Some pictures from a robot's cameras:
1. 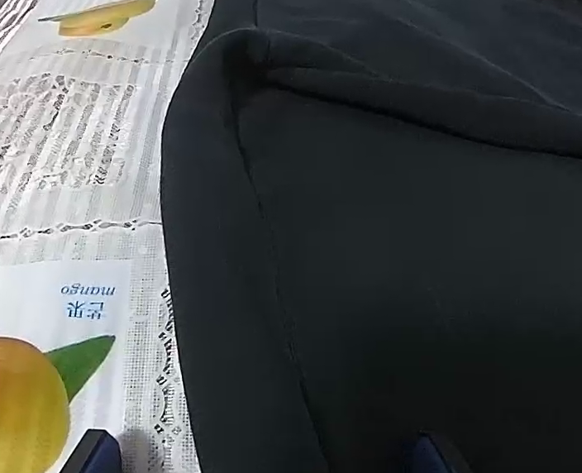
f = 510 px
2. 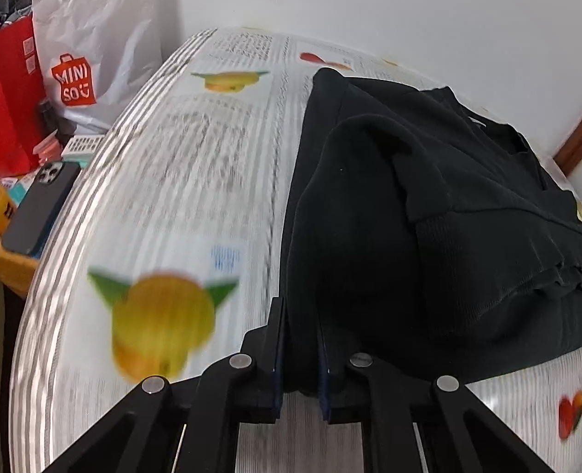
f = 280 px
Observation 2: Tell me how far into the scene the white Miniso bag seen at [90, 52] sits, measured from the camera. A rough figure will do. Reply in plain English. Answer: I'd estimate 27 centimeters.
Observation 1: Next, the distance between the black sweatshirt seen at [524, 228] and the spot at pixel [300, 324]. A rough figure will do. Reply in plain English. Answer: About 9 centimeters.
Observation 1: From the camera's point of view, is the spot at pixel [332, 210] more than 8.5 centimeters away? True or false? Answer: true
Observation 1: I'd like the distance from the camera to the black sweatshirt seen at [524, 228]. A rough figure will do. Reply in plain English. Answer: I'd say 17 centimeters.
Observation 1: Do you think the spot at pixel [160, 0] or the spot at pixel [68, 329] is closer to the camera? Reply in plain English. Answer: The spot at pixel [68, 329].
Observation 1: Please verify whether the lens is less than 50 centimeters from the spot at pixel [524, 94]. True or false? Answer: true
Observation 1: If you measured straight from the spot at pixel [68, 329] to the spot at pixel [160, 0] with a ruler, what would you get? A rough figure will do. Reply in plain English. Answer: Around 24 centimeters, point to point.
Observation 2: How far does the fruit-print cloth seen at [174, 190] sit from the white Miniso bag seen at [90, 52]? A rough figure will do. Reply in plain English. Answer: Straight line: 33 centimeters.
